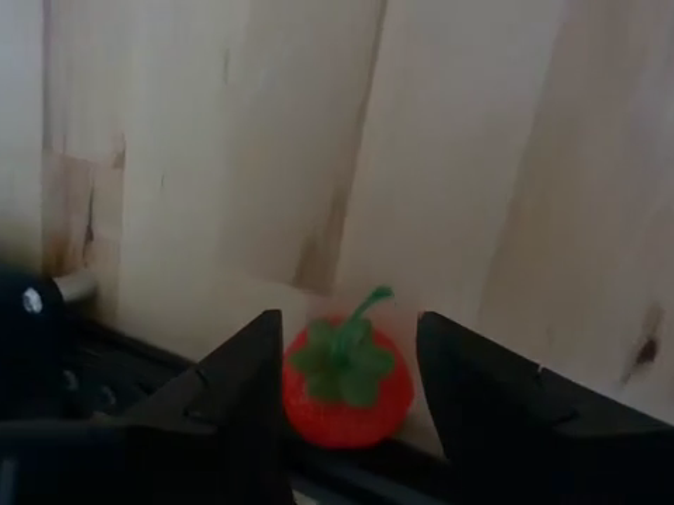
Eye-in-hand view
Prompt: Hey, is the green stem at (346,385) within 2 cm of your fingertips right now?
Response: No

